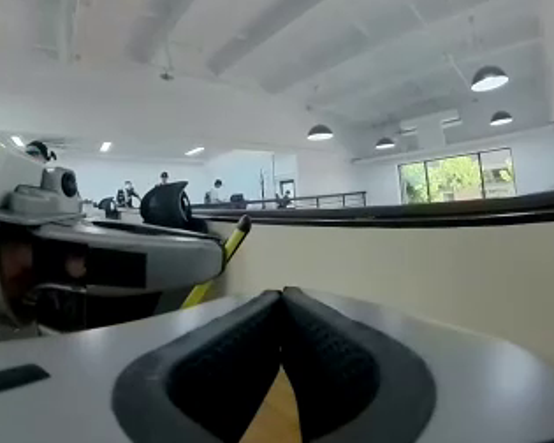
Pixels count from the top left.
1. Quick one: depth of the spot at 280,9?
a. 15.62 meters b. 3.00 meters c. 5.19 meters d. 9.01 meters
b. 3.00 meters
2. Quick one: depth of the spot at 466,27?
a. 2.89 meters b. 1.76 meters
a. 2.89 meters
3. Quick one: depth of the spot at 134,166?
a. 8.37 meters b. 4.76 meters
b. 4.76 meters
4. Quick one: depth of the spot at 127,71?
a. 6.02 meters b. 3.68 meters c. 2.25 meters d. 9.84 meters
b. 3.68 meters
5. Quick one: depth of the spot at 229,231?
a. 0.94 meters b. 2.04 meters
a. 0.94 meters
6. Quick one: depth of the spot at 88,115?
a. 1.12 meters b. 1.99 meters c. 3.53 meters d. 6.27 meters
c. 3.53 meters
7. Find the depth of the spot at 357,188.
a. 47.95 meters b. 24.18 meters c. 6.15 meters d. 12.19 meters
c. 6.15 meters
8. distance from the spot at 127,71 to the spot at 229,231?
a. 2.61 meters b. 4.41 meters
b. 4.41 meters
